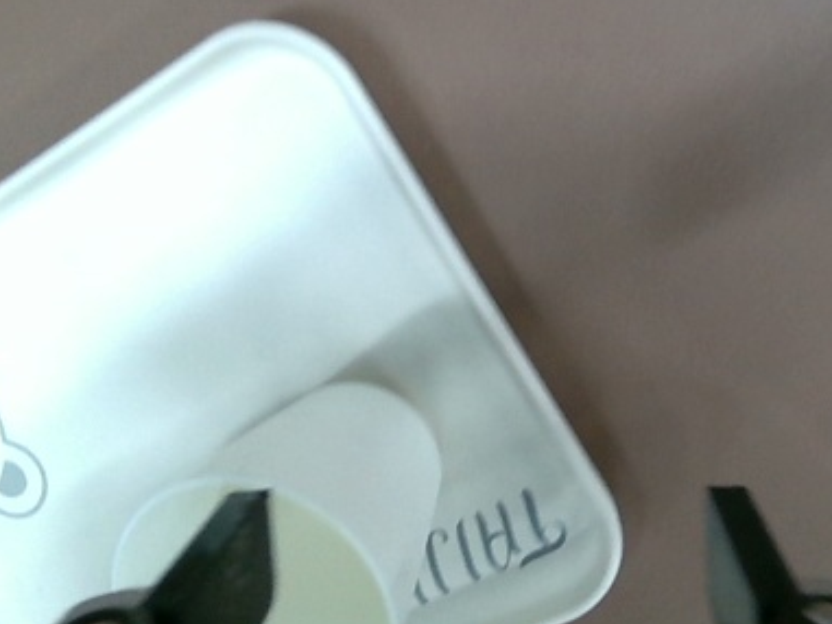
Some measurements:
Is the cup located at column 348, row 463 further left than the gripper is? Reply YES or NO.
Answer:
YES
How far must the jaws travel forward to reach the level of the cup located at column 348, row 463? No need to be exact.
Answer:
Roughly 0.06 m ahead of the tips.
